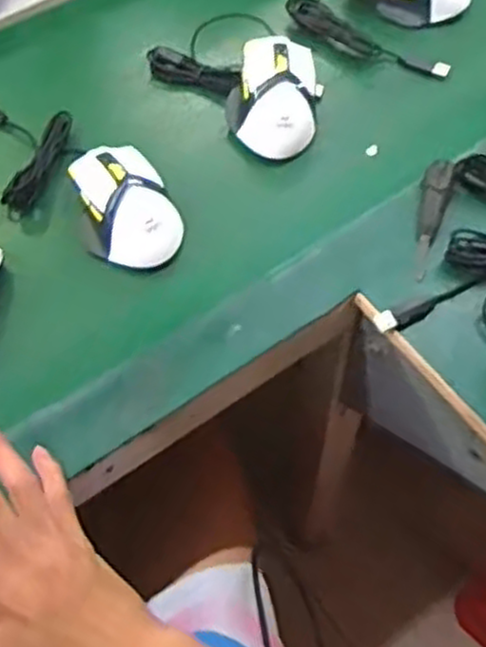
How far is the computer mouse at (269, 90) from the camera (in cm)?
64.8
